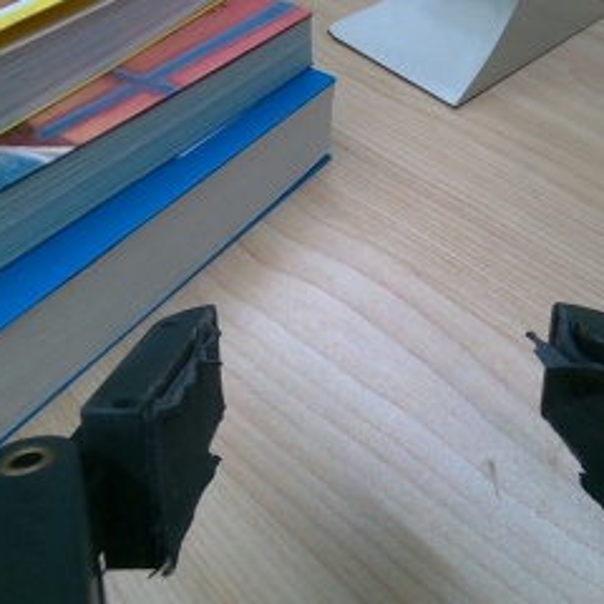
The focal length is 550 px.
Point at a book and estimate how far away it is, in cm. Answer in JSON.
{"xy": [36, 323], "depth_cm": 13.2}
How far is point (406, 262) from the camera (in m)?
0.18
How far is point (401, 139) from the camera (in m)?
0.22
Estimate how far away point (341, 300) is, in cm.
17.5
